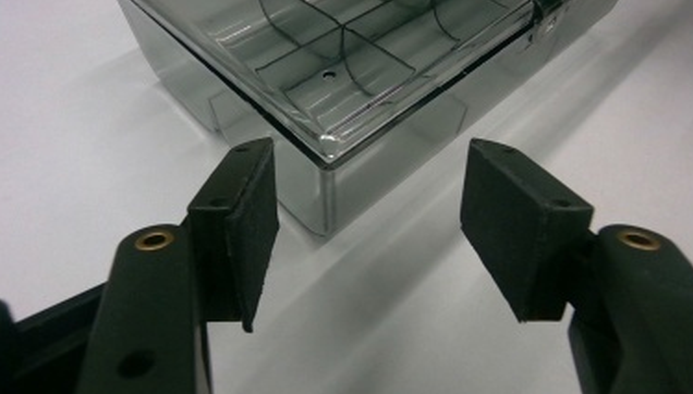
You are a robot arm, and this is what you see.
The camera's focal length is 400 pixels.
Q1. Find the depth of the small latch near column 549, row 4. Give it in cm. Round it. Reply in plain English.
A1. The depth of the small latch near column 549, row 4 is 13 cm.

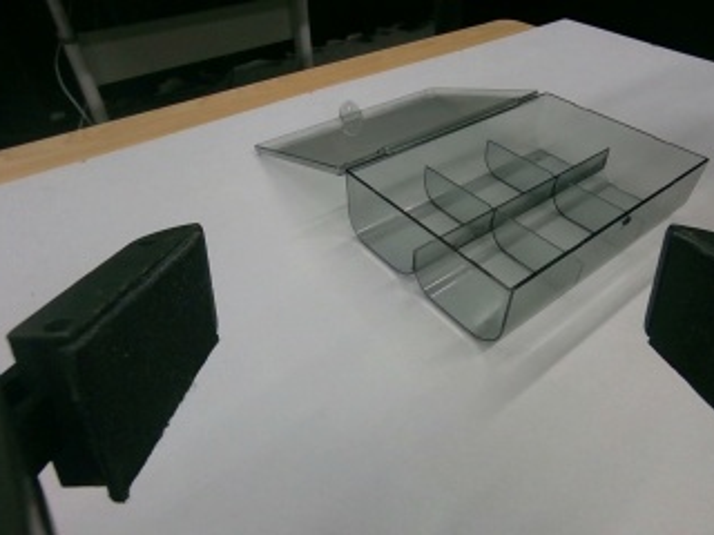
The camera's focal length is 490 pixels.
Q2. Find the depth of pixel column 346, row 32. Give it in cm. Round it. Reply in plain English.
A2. The depth of pixel column 346, row 32 is 206 cm.

